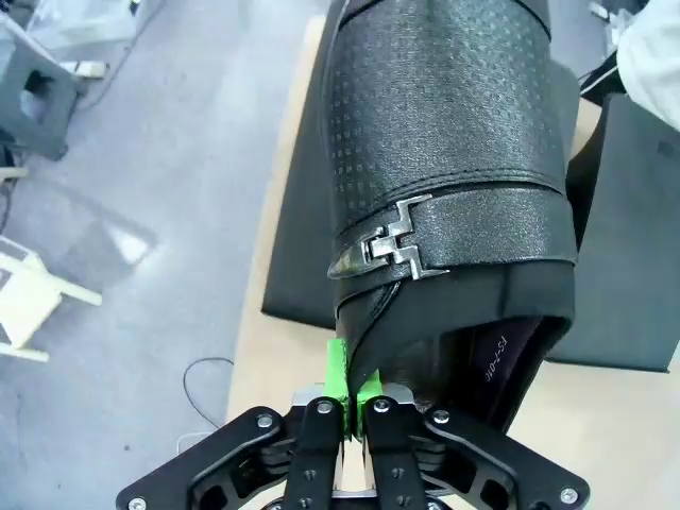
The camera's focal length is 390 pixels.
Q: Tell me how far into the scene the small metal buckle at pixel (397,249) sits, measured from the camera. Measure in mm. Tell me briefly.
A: 100 mm, roughly.
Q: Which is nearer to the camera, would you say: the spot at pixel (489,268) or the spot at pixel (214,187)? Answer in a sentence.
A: It looks like the spot at pixel (489,268) is nearer.
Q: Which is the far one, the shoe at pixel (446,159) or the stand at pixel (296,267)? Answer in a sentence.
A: The stand is further.
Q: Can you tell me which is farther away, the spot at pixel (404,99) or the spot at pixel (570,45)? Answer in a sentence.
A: The spot at pixel (570,45), it's more distant.
